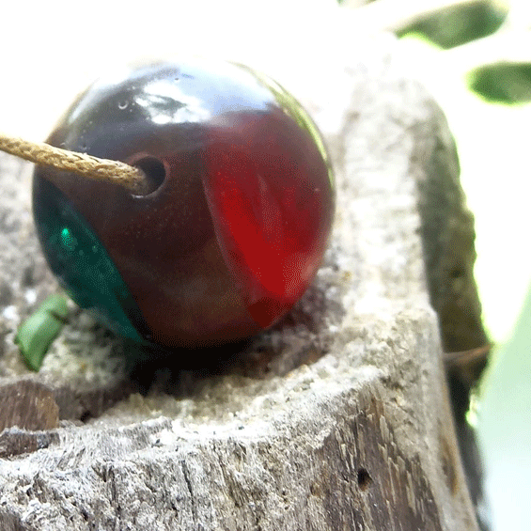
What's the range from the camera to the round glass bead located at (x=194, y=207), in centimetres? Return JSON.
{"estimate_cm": 7.0}
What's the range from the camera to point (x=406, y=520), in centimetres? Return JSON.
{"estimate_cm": 6.8}
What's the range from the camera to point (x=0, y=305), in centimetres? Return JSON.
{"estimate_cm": 8.8}
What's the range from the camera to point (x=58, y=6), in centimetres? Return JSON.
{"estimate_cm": 11.5}
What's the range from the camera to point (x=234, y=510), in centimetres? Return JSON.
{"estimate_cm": 6.3}
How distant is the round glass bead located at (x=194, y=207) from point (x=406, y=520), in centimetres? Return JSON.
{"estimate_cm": 2.6}
